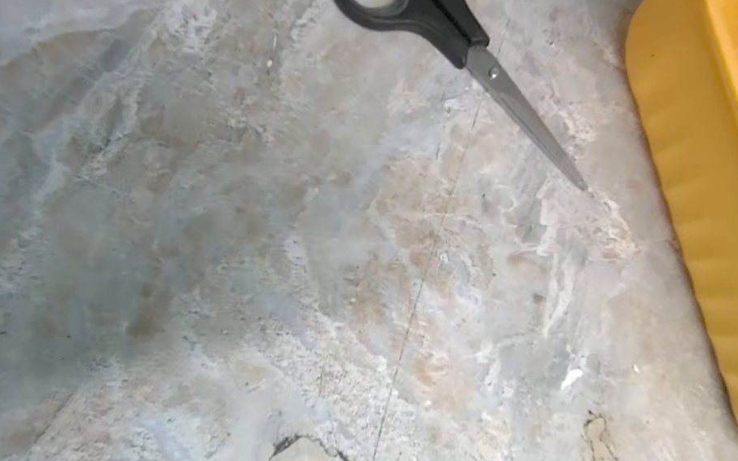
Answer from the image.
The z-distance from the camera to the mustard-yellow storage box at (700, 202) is twenty-one centimetres.
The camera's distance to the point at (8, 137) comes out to nineteen centimetres.
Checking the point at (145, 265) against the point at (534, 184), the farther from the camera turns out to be the point at (534, 184).
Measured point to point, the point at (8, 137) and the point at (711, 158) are twenty-five centimetres apart.
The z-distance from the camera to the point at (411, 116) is twenty-two centimetres.
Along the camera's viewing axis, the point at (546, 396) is twenty-two centimetres out.
